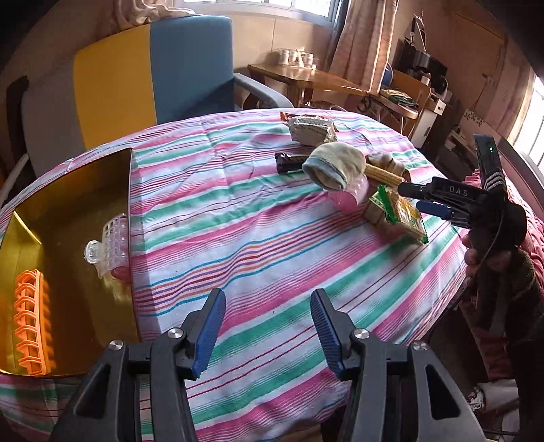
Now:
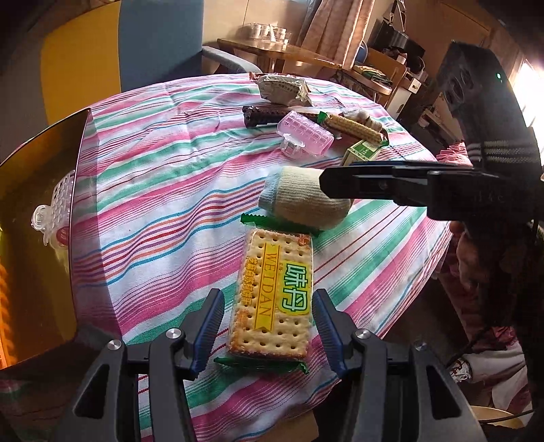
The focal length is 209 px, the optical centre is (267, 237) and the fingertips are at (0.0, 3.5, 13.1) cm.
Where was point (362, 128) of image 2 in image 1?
[385, 173]
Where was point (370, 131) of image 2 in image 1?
[392, 176]
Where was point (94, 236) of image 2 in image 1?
[143, 272]
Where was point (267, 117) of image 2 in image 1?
[297, 164]
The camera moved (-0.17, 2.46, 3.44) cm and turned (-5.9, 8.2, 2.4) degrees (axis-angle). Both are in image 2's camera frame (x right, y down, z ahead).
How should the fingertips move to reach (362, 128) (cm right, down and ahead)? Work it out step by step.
Match in image 1: (385, 173)
Lens distortion: too large to triangulate
Depth by eye ≈ 24.4 cm
Right of the camera ≈ 13.5 cm
Down from the camera ≈ -15.5 cm
From the fingertips = (right, down, depth) − fingertips = (13.5, -15.5, 24.4) − (0.0, 3.5, 13.1) = (13.5, -19.0, 11.3) cm
Would the fingertips close on that exact spot? no
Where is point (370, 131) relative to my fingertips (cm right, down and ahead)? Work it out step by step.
Match in image 1: (392, 176)
Lens distortion: too large to triangulate
Depth by eye ≈ 24.5 cm
Right of the camera ≈ 14.8 cm
Down from the camera ≈ -15.2 cm
From the fingertips = (right, down, depth) − fingertips = (14.8, -15.2, 24.5) − (0.0, 3.5, 13.1) = (14.8, -18.7, 11.4) cm
Would the fingertips close on that exact spot? no
